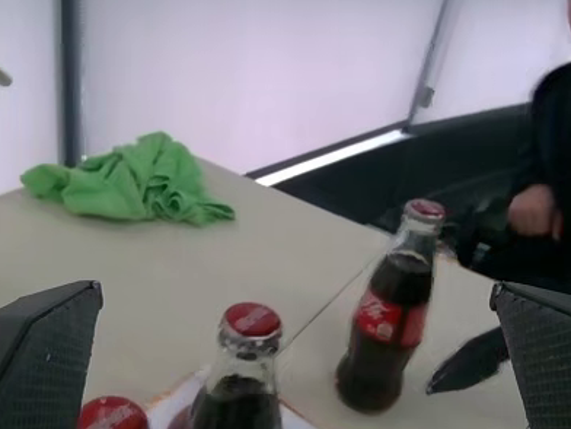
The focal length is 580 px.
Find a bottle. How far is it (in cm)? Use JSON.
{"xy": [386, 327], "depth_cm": 43.1}
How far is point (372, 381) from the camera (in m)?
0.46
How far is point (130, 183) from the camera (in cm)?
72.4
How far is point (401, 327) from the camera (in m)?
0.43
